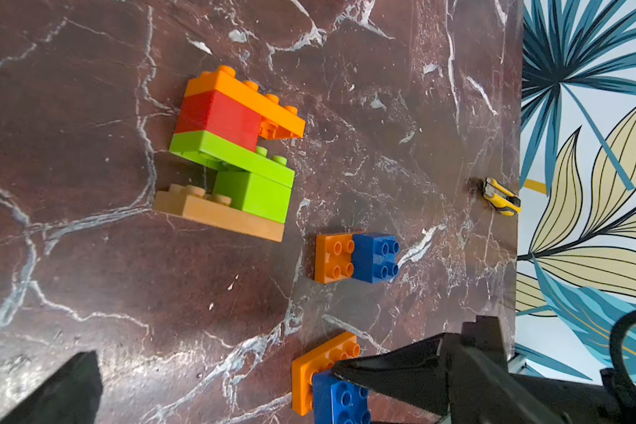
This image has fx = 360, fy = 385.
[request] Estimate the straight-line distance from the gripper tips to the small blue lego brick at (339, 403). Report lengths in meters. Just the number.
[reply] 0.168
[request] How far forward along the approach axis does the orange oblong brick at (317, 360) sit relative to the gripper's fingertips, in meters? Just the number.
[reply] 0.107
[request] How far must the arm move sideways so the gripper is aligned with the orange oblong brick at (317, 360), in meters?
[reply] 0.031 right
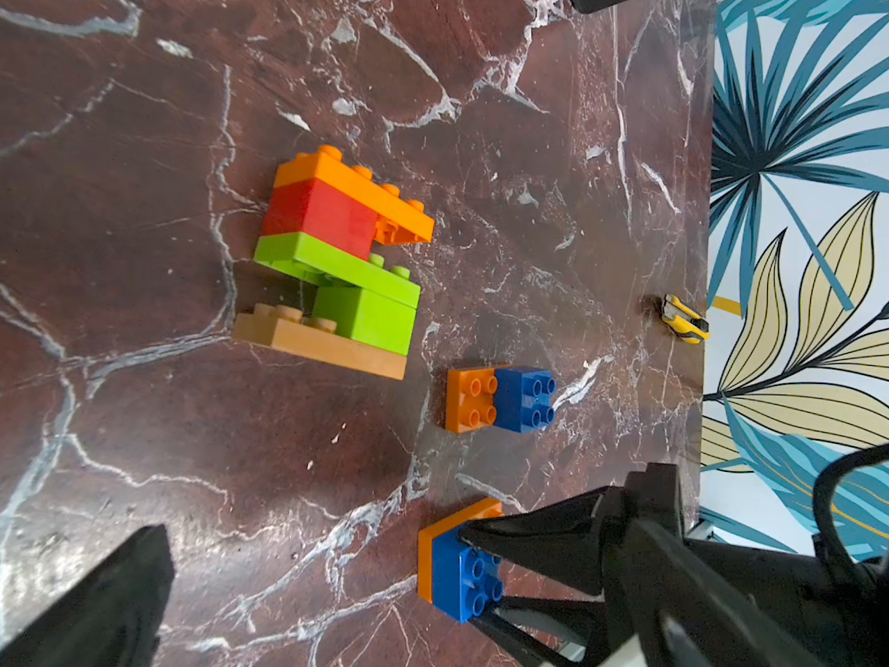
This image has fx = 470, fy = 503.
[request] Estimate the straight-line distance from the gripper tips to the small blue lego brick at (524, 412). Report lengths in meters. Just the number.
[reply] 0.188
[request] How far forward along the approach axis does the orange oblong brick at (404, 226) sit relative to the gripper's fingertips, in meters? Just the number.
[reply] 0.124
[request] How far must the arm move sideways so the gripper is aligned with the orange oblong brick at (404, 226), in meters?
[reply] 0.004 right
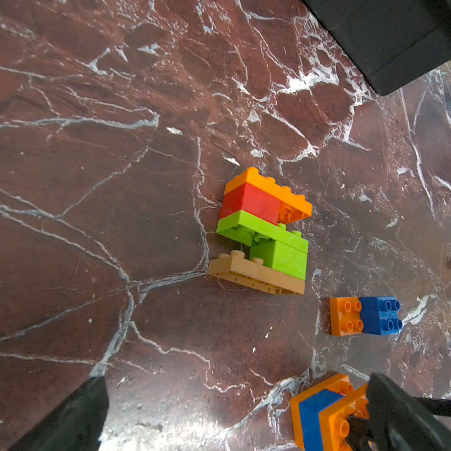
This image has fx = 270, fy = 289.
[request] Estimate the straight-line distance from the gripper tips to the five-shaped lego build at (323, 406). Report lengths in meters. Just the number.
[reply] 0.135
